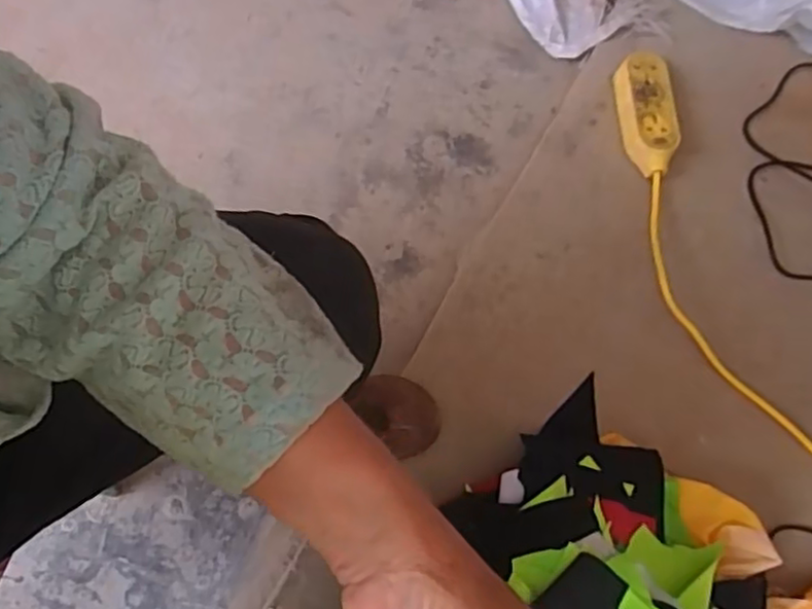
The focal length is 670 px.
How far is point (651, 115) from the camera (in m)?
0.85
